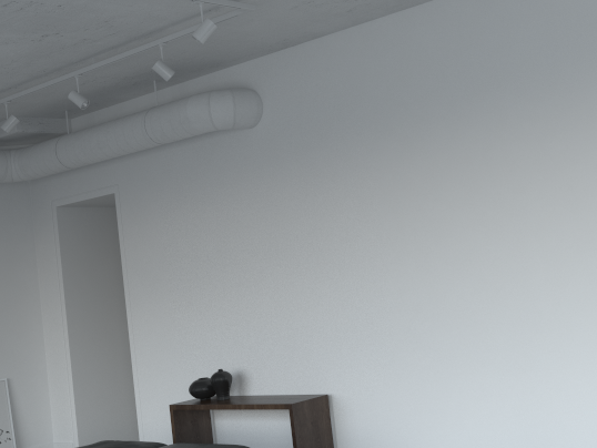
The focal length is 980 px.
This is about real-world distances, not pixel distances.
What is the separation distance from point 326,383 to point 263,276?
3.26 ft

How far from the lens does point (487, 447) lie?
636cm

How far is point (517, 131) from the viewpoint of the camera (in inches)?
240

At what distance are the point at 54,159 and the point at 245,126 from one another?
212 centimetres

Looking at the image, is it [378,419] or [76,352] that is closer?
[378,419]

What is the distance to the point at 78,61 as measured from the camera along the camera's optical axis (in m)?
7.20

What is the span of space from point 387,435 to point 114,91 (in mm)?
3680

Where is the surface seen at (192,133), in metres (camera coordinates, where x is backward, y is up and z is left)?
(-7.74, 0.71, 0.82)

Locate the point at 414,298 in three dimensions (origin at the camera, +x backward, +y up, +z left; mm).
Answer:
(-6719, -513, -795)

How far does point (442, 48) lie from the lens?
6467 millimetres

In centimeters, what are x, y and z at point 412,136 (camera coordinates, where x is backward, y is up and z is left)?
(-667, 59, -78)

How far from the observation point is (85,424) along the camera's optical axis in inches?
380

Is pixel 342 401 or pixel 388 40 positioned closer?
pixel 388 40

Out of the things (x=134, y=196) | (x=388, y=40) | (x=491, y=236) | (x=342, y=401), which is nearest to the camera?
(x=491, y=236)

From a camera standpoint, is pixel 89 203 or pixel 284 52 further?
pixel 89 203

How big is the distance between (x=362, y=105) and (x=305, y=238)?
1120 mm

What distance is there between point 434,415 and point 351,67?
98.7 inches

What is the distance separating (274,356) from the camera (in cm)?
768

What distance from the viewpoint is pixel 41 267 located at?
9867 millimetres

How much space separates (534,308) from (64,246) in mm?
5194

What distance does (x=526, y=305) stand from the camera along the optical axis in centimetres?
611

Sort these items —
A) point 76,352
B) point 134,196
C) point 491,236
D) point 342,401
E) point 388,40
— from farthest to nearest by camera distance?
point 76,352, point 134,196, point 342,401, point 388,40, point 491,236

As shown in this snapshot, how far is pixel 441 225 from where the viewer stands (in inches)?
257
